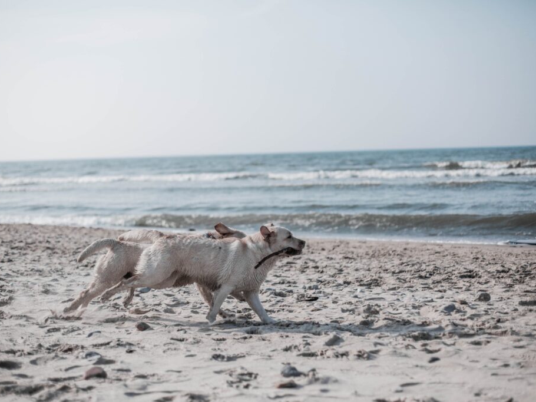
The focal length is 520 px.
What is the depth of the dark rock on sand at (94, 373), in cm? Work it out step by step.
Edges: (83, 375), (107, 374)
Actual size ≈ 19.5 cm
Apparent size = √((107 - 83)² + (375 - 374)²) = 24 px
Distance = focal length · actual size / apparent size = 520 · 19.5 / 24 = 422.5 cm
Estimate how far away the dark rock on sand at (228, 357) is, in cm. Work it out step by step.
Edges: (211, 356), (244, 357)
Actual size ≈ 30.6 cm
Apparent size = √((244 - 211)² + (357 - 356)²) = 33 px
Distance = focal length · actual size / apparent size = 520 · 30.6 / 33 = 482.2 cm
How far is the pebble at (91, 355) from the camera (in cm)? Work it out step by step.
Edges: (79, 356), (99, 353)
Actual size ≈ 19.3 cm
Apparent size = √((99 - 79)² + (356 - 353)²) = 20 px
Distance = focal length · actual size / apparent size = 520 · 19.3 / 20 = 501.8 cm
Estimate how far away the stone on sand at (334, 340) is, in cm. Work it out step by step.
Edges: (324, 345), (340, 336)
Actual size ≈ 18.6 cm
Apparent size = √((340 - 324)² + (345 - 336)²) = 18 px
Distance = focal length · actual size / apparent size = 520 · 18.6 / 18 = 537.3 cm
